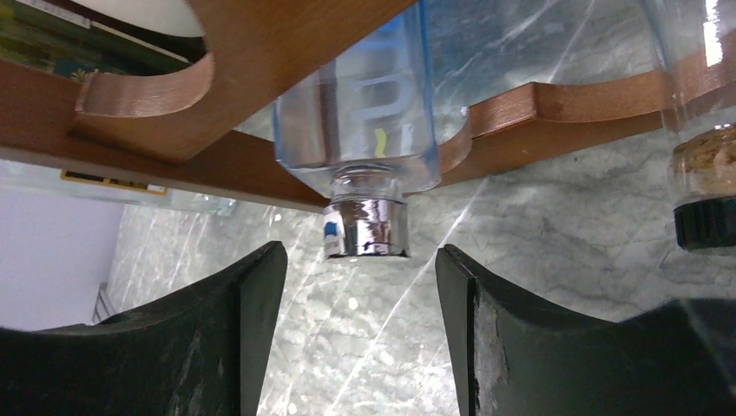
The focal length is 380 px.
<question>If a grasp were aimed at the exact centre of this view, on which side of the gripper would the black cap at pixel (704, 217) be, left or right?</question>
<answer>Right.</answer>
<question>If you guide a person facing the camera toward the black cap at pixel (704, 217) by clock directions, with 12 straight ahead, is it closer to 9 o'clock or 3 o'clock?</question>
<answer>9 o'clock.</answer>
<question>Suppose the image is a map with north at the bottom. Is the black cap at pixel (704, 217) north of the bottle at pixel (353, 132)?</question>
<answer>Yes.</answer>
